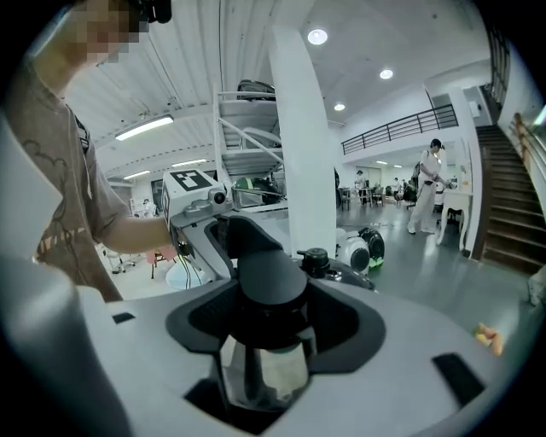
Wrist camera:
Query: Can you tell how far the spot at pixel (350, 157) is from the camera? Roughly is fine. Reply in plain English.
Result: Close to 5.8 m.
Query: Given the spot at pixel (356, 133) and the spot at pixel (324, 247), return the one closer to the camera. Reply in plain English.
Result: The spot at pixel (324, 247), I think.
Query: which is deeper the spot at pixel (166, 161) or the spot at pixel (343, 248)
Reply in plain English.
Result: The spot at pixel (166, 161) sits farther back.
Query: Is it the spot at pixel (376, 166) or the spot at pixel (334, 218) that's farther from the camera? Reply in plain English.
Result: The spot at pixel (376, 166) is deeper.
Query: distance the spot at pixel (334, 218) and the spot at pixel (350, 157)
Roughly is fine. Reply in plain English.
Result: Close to 6.9 m.
